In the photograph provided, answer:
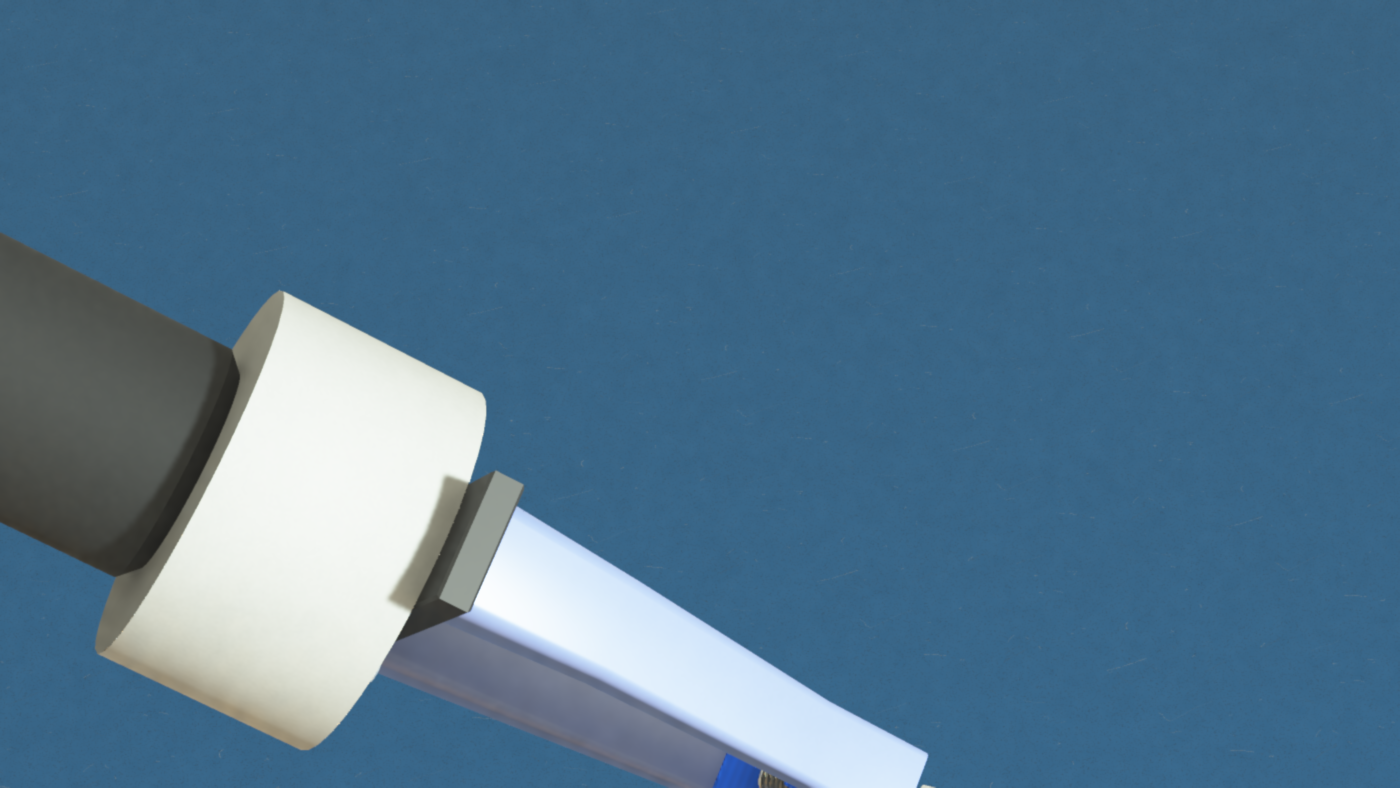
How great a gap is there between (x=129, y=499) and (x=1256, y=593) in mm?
2114

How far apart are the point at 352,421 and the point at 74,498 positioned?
4.6cm

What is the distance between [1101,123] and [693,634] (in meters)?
2.935

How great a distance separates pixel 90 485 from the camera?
0.487 m

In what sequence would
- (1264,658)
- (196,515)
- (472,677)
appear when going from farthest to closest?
(1264,658) → (472,677) → (196,515)

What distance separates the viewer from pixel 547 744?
7.615 ft

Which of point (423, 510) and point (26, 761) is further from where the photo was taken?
point (26, 761)

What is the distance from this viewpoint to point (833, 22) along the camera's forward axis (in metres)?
3.642

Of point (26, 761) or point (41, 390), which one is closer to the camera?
point (41, 390)

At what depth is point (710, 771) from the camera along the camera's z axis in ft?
1.815

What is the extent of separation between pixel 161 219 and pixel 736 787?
2.651 meters

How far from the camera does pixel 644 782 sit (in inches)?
89.74

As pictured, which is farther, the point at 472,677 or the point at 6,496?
the point at 472,677

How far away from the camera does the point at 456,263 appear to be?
3.052m

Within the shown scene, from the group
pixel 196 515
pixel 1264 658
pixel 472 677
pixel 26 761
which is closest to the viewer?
pixel 196 515

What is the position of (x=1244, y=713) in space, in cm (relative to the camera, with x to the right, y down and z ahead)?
(42.0, 24.6, 237.0)

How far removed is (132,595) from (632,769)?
0.103 m

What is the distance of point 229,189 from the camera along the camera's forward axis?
10.498 feet

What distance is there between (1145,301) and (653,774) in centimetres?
249.1

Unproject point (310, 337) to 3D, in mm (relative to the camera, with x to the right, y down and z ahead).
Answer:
(-63, -9, 496)

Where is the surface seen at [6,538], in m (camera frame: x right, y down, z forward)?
(-0.581, 0.121, 2.575)

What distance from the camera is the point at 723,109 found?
340.5 cm

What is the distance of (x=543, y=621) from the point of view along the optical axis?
0.490 m
